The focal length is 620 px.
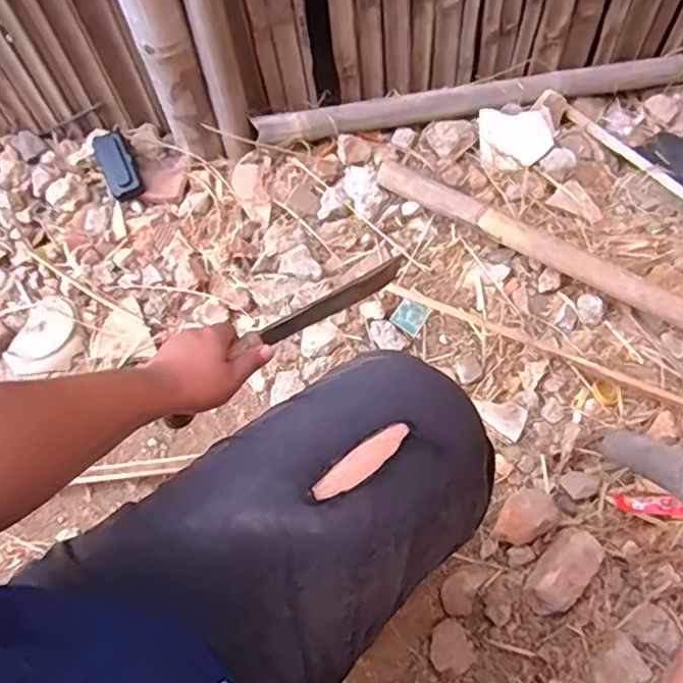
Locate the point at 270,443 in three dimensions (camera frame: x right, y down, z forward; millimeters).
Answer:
(-50, 73, 443)

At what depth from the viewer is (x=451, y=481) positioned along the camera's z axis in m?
0.43

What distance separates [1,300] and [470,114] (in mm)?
801

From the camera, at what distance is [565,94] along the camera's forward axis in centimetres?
107.7

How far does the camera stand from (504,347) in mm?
912

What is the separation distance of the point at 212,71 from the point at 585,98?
652mm

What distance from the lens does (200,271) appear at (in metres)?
0.97

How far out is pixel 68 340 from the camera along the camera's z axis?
37.02 inches

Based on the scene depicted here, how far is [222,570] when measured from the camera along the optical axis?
414mm

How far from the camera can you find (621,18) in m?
1.03

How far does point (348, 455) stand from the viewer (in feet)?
1.40

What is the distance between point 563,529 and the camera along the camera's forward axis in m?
0.79

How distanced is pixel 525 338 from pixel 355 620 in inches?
22.82

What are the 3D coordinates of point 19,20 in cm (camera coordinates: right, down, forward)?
(-47.9, -47.8, 96.1)

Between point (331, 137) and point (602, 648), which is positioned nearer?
point (602, 648)

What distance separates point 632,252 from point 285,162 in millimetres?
576

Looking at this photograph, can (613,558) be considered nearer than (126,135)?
Yes

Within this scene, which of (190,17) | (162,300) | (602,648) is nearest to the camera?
(602,648)

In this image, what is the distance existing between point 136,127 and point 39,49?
0.17m

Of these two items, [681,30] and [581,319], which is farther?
[681,30]

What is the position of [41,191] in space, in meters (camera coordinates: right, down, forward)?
(-0.490, -0.246, 1.047)

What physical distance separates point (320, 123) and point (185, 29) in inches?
9.44

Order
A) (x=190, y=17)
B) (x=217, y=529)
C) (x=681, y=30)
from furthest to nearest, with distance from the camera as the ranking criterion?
(x=681, y=30) → (x=190, y=17) → (x=217, y=529)
